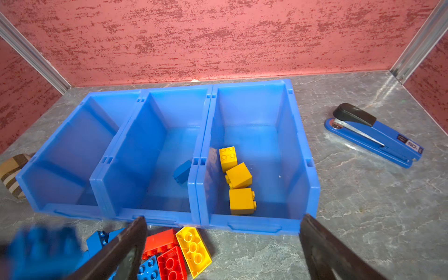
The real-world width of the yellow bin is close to 15.3cm.
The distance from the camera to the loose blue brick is 30.7cm.
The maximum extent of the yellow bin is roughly 24.5cm.
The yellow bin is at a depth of 18.6cm.
